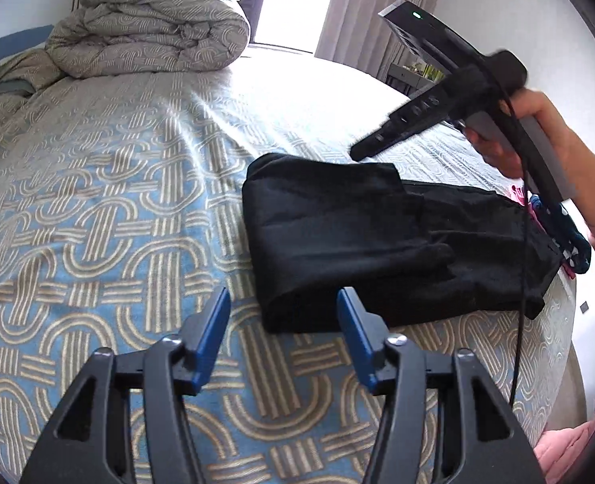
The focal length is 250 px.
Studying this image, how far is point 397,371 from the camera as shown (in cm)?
6.6

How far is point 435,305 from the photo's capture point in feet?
0.560

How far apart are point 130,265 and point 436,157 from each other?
1.878ft

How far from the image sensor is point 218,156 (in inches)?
10.16

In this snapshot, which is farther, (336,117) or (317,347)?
(336,117)

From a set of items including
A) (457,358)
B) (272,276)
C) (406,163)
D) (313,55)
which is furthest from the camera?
(313,55)

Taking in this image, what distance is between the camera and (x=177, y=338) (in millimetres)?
75

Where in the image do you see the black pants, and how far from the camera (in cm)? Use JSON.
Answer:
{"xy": [373, 234], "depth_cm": 17.9}

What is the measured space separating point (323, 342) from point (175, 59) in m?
0.718

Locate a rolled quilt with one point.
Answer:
[149,38]

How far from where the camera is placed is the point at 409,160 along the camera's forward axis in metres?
0.404

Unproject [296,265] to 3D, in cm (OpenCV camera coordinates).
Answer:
(-0.1, 1.3, 14.1)

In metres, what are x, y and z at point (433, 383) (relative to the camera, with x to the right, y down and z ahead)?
(0.050, 0.051, 0.068)

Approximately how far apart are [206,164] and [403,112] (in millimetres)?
205

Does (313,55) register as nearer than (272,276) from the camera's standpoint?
No

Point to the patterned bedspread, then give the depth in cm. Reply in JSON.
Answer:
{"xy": [93, 218], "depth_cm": 16.1}

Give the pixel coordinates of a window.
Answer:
[289, 9]

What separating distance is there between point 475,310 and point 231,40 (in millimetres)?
743

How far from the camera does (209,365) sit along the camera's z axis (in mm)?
79

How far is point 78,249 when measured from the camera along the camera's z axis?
13.8 centimetres

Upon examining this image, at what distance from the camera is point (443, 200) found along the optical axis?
262 millimetres
